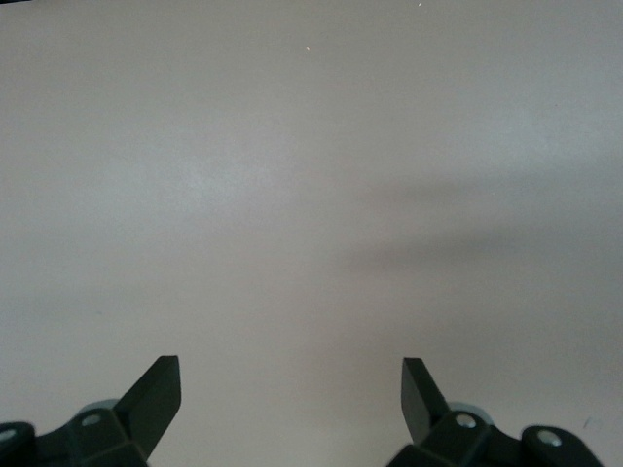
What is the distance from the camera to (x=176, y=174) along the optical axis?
55.1cm

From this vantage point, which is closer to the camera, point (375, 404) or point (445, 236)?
point (445, 236)

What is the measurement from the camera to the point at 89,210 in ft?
1.862

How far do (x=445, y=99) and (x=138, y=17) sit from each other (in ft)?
1.456

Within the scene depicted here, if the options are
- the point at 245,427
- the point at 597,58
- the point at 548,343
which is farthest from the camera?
the point at 245,427

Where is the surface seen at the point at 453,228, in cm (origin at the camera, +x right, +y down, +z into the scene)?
(19.8, -1.5, 53.8)

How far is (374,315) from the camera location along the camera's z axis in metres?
0.567

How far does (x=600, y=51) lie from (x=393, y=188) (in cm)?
32.1

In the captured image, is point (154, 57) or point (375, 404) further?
point (375, 404)

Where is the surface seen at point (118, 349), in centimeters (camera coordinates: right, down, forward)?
(-31.1, 17.7, 59.7)

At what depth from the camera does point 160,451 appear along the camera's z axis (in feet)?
2.029

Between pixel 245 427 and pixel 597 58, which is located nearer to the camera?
pixel 597 58

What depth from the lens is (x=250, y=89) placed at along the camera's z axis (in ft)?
1.737

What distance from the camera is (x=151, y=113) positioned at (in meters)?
0.542

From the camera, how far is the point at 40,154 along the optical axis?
1.843 feet

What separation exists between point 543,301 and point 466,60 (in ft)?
1.179

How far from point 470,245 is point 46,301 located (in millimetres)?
655

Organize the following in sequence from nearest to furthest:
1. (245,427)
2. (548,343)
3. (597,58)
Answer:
(597,58), (548,343), (245,427)

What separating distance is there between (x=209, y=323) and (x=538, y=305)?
49.3cm

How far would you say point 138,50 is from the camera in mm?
533

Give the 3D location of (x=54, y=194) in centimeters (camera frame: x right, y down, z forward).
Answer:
(-39.3, -6.8, 56.8)

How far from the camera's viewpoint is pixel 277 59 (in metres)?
0.524

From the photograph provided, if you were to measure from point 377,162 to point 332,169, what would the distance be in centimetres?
6.4
